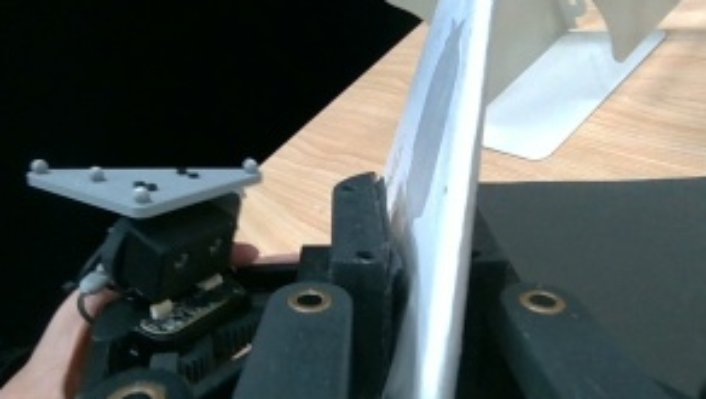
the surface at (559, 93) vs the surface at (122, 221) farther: surface at (559, 93)
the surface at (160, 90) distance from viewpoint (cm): 82.5
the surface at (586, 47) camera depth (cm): 38.6
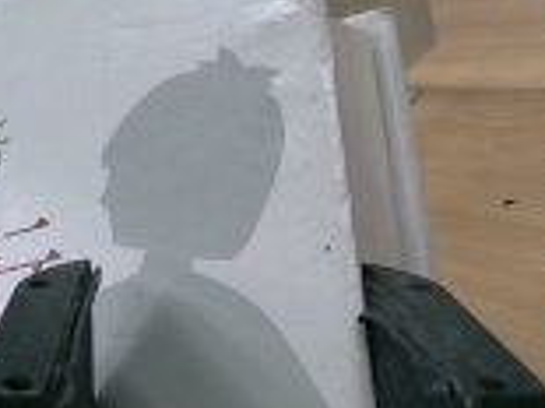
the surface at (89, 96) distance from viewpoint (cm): 11.7
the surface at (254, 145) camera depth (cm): 9.7
